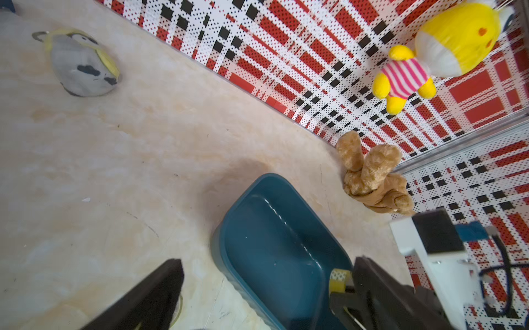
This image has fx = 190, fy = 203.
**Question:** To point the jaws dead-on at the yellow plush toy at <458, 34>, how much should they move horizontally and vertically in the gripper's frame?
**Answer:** right by 31.2 cm, then up by 12.7 cm

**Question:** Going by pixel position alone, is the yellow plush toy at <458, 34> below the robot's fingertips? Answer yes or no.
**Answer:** no

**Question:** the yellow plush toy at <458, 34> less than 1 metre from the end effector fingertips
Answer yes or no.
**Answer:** yes

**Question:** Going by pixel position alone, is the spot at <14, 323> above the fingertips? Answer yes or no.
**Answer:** no

